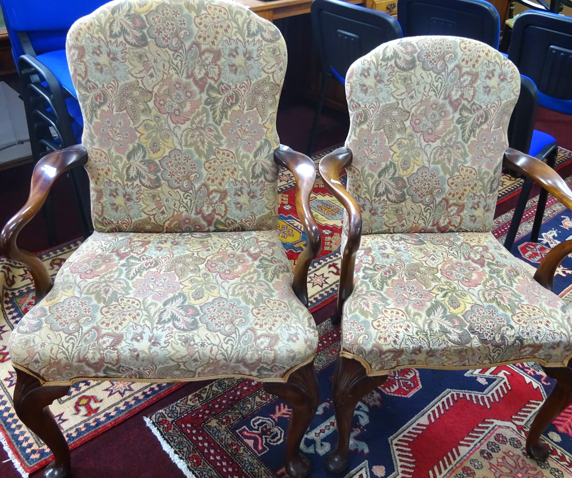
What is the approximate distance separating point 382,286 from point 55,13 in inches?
53.3

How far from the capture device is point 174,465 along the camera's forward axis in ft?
4.07

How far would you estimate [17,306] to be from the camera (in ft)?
5.39

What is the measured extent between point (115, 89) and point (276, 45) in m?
0.39

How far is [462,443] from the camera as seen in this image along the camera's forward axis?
1.30 m

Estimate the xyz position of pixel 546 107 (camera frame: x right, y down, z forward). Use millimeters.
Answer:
(1102, -558, 2072)

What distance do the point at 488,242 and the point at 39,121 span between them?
151 centimetres

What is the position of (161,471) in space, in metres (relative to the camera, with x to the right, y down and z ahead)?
(-0.30, 0.56, 1.23)

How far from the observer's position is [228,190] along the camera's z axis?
4.20 ft

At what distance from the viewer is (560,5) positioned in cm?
294

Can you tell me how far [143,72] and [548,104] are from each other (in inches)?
67.4

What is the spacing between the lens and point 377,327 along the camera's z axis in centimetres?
104

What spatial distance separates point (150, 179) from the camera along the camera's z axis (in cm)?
125

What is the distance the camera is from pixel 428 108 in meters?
1.25

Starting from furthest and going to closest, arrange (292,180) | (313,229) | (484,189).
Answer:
1. (292,180)
2. (484,189)
3. (313,229)

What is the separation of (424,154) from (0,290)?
1.41 m

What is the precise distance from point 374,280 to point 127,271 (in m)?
0.56

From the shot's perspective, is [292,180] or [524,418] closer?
[524,418]

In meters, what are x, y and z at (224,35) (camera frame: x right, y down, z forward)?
(-0.14, -0.48, 1.16)

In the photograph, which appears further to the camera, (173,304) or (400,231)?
(400,231)

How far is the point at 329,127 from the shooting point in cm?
286

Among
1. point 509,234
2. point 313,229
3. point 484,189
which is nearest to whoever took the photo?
point 313,229
